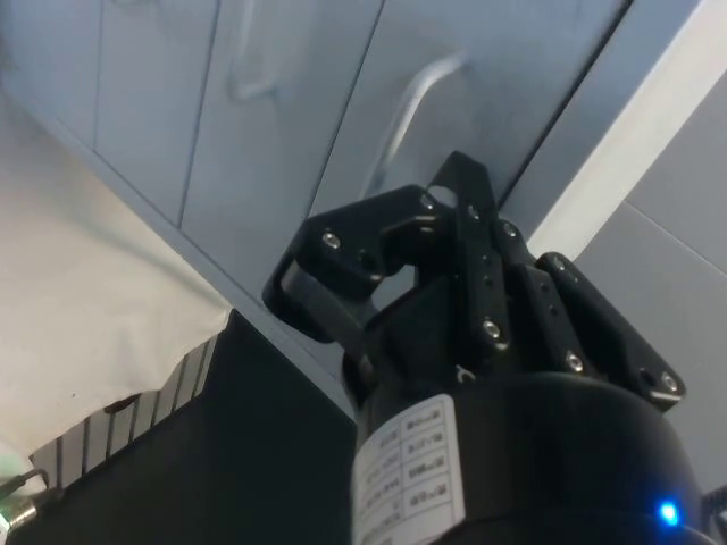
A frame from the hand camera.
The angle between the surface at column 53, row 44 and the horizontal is 89°.
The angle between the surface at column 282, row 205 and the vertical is 1°.
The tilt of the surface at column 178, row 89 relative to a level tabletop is 90°.
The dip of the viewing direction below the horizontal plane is 16°.
